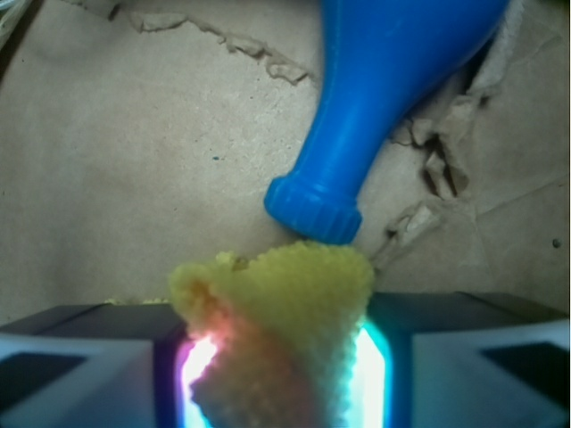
Prompt: What depth would a depth sensor at the camera report for the spot at (14, 281)?
Response: Roughly 6.5 centimeters from the viewpoint.

Prompt: What depth would a depth sensor at the camera report for the spot at (395, 155)?
Response: Roughly 6.0 centimeters from the viewpoint.

Prompt: What depth would a depth sensor at the camera report for the spot at (320, 45)?
Response: Roughly 6.2 centimeters from the viewpoint.

Prompt: What depth would a depth sensor at the camera report for the spot at (253, 53)?
Response: Roughly 6.2 centimeters from the viewpoint.

Prompt: What depth would a depth sensor at the camera report for the spot at (195, 260)?
Response: Roughly 6.4 centimeters from the viewpoint.

Prompt: What depth would a depth sensor at the camera report for the spot at (172, 192)?
Response: Roughly 6.3 centimeters from the viewpoint.

Prompt: Find the depth of the spot at (136, 155).
Response: Around 6.3 centimeters.

